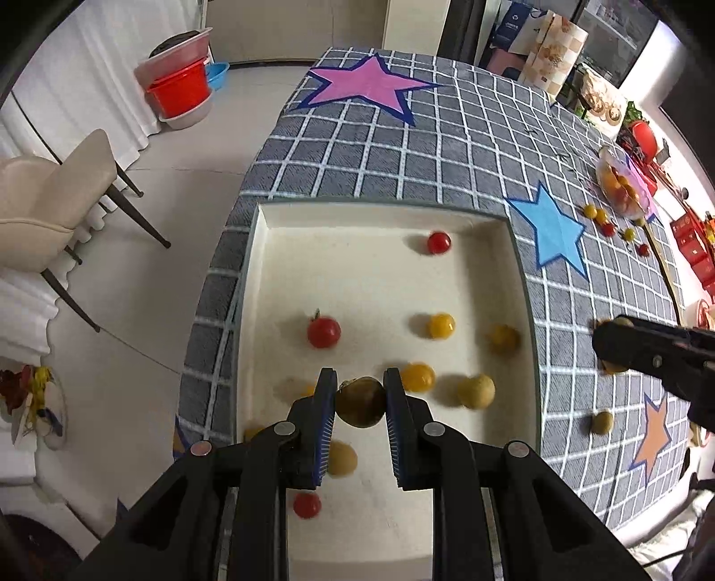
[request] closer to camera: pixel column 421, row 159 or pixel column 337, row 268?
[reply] Pixel column 337, row 268
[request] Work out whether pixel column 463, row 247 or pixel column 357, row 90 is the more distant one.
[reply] Pixel column 357, row 90
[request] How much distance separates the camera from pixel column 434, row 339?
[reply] Approx. 0.201 meters
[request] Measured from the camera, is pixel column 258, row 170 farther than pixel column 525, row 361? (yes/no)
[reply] Yes
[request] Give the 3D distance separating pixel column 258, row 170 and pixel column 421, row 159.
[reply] Approx. 0.172 meters
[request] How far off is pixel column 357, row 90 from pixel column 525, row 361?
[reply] Approx. 0.386 meters
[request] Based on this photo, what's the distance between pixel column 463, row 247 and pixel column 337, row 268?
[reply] Approx. 0.112 meters
